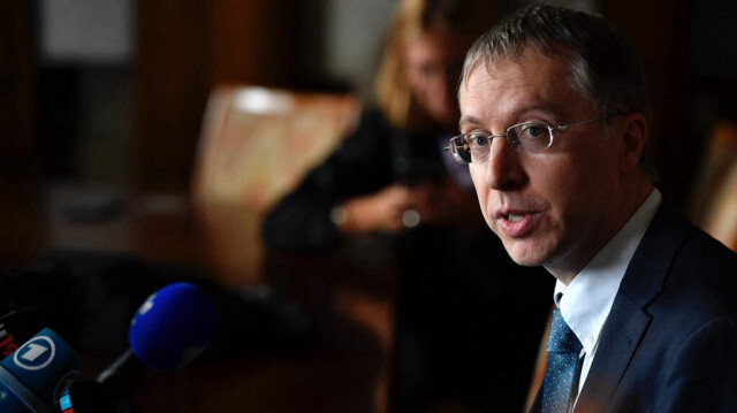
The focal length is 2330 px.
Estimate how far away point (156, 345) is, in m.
2.137
